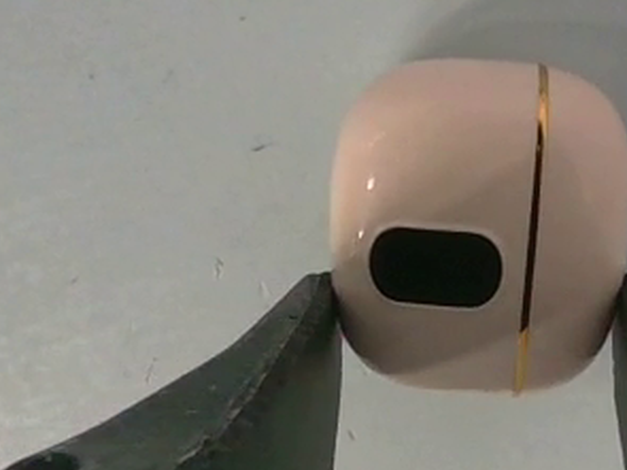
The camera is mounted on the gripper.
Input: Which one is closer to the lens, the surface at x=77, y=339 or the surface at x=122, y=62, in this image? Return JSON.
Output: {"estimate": "surface at x=122, y=62"}
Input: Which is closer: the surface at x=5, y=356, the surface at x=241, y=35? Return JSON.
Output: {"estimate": "surface at x=241, y=35"}
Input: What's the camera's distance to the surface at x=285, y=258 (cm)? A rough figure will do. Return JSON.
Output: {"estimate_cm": 16}
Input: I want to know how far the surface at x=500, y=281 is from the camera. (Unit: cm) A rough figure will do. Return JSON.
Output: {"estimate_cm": 13}
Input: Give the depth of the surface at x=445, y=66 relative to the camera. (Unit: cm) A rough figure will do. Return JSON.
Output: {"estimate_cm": 13}
